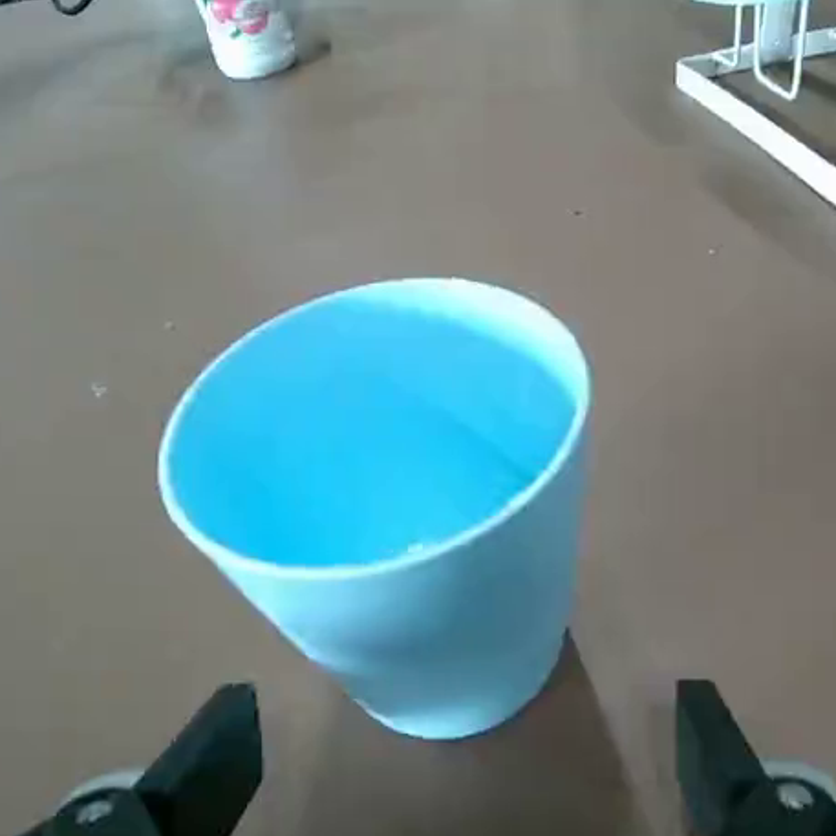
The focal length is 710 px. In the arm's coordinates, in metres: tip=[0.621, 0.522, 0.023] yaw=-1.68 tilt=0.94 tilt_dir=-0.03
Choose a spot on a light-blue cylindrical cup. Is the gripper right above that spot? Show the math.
Light-blue cylindrical cup: pixel (374, 461)
Going straight down, the gripper lands at: (477, 696)
Offset right in the picture: about -0.022 m
Offset up in the picture: about 0.046 m
Picture right, in the arm's axes = (cos(yaw), sin(yaw)) = (cos(-1.68), sin(-1.68)) = (-0.109, -0.994)
Picture up, in the arm's axes = (-sin(yaw), cos(yaw)) = (0.994, -0.109)
Move = offset right * picture right + offset up * picture up = -0.022 * (-0.109, -0.994) + 0.046 * (0.994, -0.109) = (0.048, 0.017) m
Goal = tip + move = (0.621, 0.522) + (0.048, 0.017) = (0.669, 0.539) m
Length of the move = sqrt(0.048^2 + 0.017^2) = 0.051 m
Lined up (within 0.02 m)? 0.051 >= 0.02, so no
